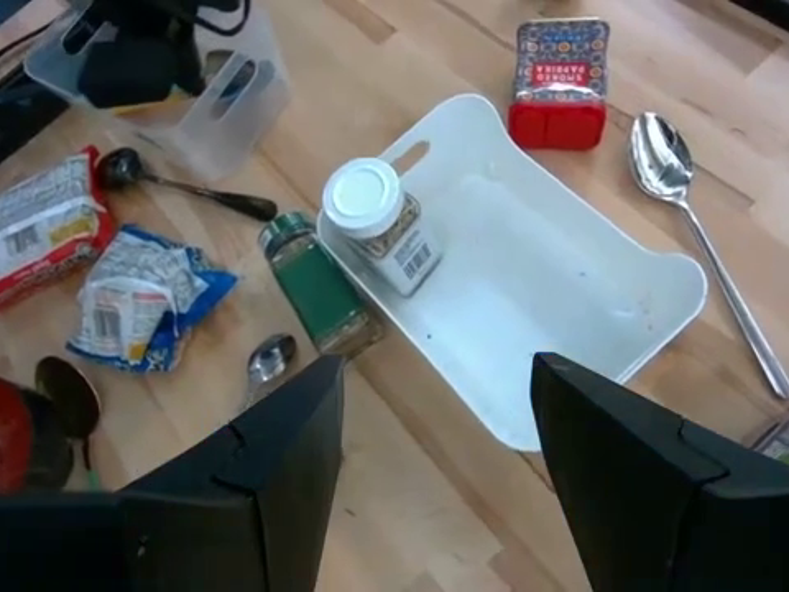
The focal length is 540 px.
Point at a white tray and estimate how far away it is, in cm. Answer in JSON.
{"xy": [648, 305], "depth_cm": 33.5}
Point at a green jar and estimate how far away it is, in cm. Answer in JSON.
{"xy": [313, 288], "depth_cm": 36.0}
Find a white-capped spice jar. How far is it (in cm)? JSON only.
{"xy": [375, 222], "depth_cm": 28.9}
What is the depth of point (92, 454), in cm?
40.0
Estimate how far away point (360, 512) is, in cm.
34.6
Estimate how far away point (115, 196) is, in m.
0.484
